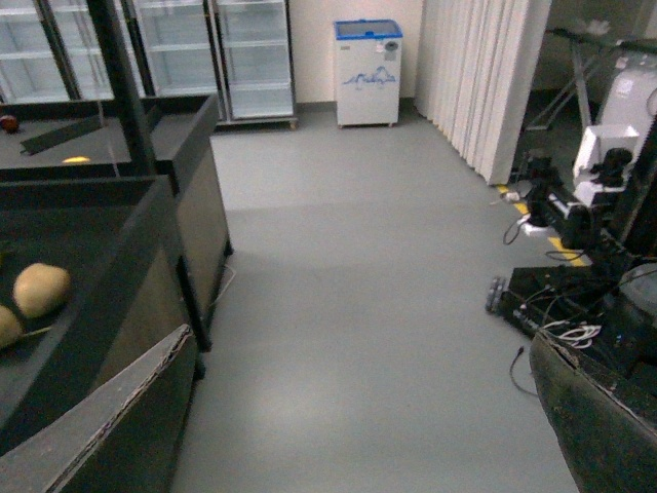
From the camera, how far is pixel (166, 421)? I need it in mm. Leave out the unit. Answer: 85
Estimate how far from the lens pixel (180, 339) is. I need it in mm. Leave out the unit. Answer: 91
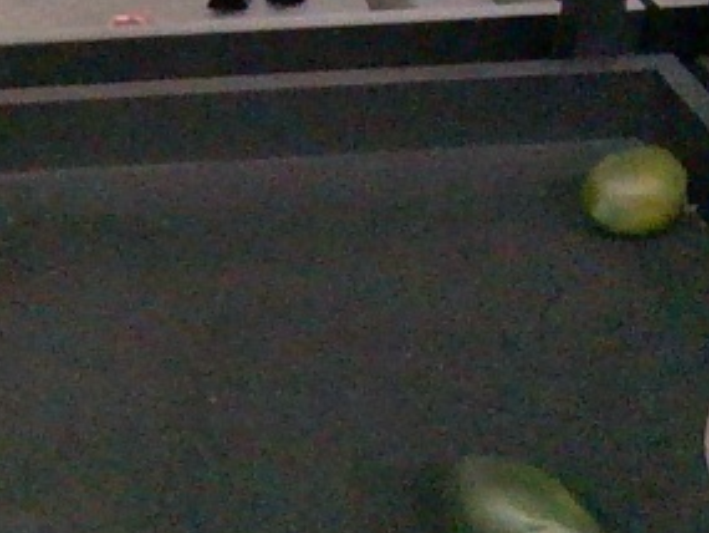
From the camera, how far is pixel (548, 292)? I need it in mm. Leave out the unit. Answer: 770
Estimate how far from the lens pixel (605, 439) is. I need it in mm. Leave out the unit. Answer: 655
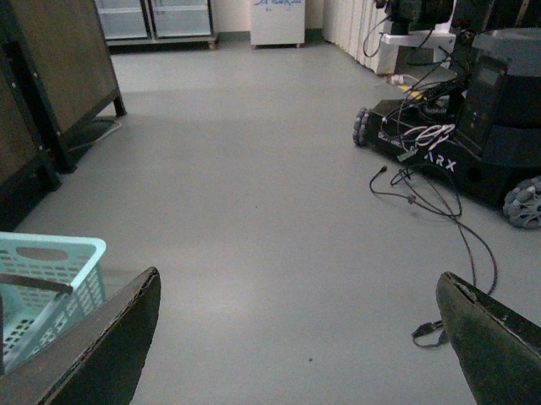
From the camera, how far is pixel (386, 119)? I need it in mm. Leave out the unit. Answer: 1250
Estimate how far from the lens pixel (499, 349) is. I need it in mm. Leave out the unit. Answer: 76
